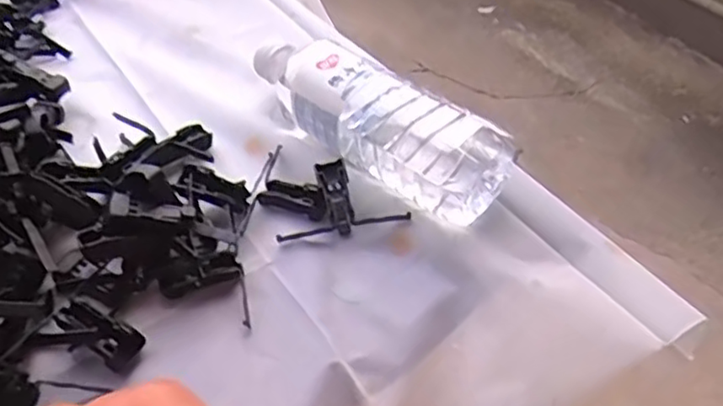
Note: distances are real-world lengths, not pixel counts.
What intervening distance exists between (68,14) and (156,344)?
0.37 metres

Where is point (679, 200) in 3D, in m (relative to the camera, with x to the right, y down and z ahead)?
(0.599, -0.004, 1.233)

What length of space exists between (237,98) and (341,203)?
5.85 inches

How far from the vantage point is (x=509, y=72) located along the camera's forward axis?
167.1 centimetres

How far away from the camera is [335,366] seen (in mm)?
351

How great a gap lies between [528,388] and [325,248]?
0.15 metres

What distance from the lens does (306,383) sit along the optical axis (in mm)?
344

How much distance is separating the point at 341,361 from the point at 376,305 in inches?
1.70

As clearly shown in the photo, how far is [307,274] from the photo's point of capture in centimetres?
39.7

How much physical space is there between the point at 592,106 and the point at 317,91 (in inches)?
45.46

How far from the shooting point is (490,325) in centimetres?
37.2

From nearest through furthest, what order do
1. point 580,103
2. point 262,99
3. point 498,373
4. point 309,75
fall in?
point 498,373 < point 309,75 < point 262,99 < point 580,103

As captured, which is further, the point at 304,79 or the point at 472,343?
the point at 304,79

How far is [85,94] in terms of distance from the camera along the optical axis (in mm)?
514

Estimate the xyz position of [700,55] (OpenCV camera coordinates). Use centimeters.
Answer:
(84.0, -36.6, 162.0)

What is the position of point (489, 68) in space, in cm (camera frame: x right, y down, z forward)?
(33.8, -35.6, 173.2)

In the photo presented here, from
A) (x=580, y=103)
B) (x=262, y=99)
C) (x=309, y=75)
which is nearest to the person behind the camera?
(x=309, y=75)

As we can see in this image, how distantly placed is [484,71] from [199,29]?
127.8 cm

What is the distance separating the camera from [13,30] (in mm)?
532

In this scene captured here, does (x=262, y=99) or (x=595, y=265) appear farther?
(x=262, y=99)

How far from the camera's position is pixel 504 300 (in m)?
0.38

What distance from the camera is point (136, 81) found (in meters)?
0.52

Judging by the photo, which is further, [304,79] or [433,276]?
[304,79]
